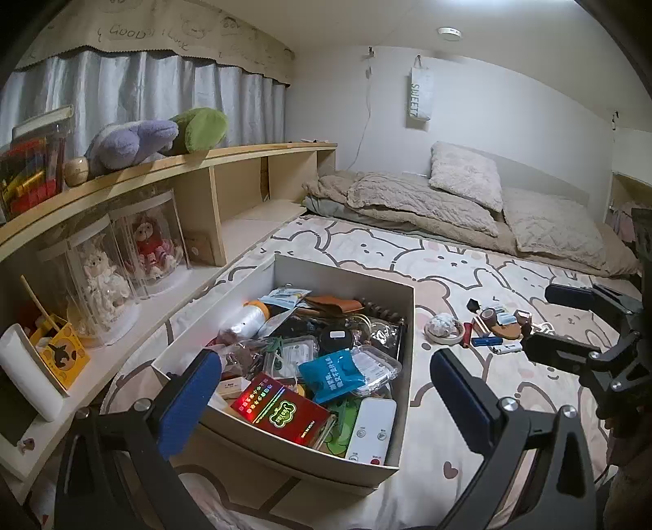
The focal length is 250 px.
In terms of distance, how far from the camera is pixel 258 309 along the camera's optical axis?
0.375 meters

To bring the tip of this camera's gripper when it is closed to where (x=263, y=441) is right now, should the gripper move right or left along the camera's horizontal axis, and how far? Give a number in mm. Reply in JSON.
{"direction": "left", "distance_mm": 54}

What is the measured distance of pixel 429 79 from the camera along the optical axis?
87.0cm

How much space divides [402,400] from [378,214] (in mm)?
833

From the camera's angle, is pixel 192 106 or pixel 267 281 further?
pixel 192 106

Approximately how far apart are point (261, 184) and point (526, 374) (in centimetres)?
123.3

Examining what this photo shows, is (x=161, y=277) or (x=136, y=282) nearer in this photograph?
(x=136, y=282)

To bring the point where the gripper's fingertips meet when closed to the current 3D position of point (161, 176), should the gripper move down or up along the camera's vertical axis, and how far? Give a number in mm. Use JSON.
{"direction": "up", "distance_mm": 216}

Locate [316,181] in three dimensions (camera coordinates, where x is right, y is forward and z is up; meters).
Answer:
(-0.034, 1.063, 0.441)

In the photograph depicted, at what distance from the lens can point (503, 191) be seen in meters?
1.008

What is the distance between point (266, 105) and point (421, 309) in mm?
1191

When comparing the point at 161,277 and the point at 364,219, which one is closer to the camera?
the point at 161,277

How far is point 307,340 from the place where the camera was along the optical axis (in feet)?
1.102

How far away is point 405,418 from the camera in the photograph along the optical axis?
19.9cm

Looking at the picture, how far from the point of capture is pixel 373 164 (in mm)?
1303

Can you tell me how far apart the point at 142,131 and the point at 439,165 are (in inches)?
45.91

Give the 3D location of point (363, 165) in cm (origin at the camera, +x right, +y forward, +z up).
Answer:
(22.8, 132.2, 65.6)

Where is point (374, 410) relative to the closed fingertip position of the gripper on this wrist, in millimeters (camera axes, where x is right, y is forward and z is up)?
(55, 106, -105)

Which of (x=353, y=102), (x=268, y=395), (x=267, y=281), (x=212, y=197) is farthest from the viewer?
(x=353, y=102)

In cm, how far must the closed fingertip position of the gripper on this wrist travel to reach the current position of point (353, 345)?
21.4

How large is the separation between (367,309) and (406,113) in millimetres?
1239

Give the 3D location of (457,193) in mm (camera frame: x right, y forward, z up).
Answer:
(611, 977, 395)

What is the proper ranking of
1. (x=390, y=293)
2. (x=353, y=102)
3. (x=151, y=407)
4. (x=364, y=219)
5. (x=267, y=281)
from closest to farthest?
(x=151, y=407) < (x=390, y=293) < (x=267, y=281) < (x=364, y=219) < (x=353, y=102)

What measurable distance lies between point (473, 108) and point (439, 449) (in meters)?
1.490

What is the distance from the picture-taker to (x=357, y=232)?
909 millimetres

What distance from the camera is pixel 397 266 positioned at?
0.721 m

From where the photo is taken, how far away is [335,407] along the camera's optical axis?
0.247 meters
